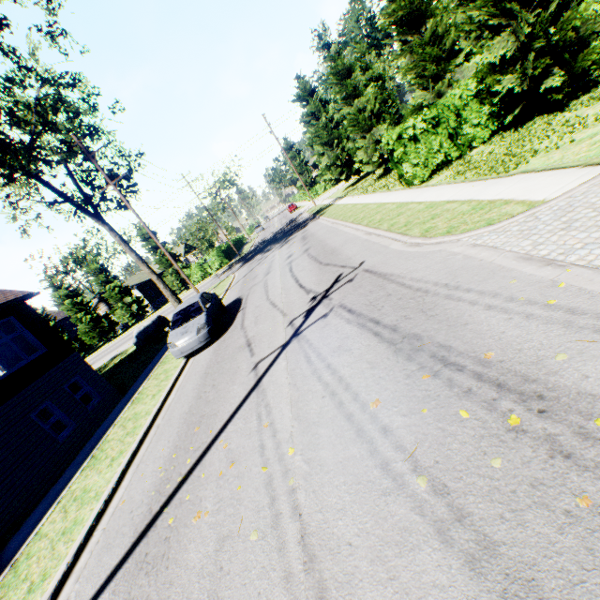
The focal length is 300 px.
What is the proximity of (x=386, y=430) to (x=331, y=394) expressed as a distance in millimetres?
1341

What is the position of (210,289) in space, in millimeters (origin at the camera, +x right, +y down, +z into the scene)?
(-8137, -980, 27266)

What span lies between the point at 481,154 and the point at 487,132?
2.00 metres

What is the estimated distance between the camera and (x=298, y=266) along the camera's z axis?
48.0 ft

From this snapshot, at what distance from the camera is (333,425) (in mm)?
4324

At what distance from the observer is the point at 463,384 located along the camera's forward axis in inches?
144

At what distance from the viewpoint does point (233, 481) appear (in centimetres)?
453

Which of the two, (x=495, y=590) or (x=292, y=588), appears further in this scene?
(x=292, y=588)

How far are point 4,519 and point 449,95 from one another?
23.0 meters

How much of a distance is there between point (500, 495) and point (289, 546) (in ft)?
7.09

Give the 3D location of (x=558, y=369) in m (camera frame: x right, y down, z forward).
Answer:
(2.70, 0.73, 3.14)

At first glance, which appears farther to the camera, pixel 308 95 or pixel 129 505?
pixel 308 95

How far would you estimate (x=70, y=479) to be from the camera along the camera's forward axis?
8000 millimetres

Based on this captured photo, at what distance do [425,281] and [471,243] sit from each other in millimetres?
1442

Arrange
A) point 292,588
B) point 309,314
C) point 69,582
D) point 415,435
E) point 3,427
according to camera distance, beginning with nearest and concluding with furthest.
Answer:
point 292,588, point 415,435, point 69,582, point 309,314, point 3,427

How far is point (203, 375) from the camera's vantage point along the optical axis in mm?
9266

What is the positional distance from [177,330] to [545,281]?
11.4 m

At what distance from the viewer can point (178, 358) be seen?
11516mm

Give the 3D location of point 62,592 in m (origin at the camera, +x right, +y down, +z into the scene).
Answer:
(-3.69, 4.53, 4.66)

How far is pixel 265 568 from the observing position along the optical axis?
10.3ft

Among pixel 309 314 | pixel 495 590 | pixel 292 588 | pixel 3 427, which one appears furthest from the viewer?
pixel 3 427

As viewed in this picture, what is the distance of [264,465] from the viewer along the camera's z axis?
14.6 feet

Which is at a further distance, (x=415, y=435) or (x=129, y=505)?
(x=129, y=505)
